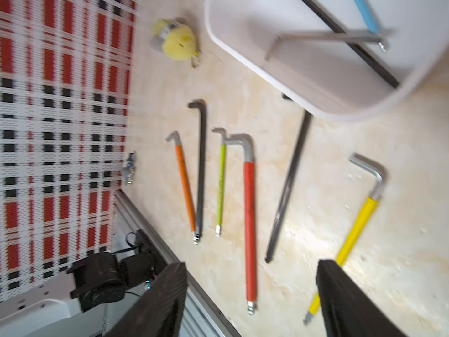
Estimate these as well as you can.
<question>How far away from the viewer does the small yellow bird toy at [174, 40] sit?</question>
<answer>34.7cm or so.</answer>
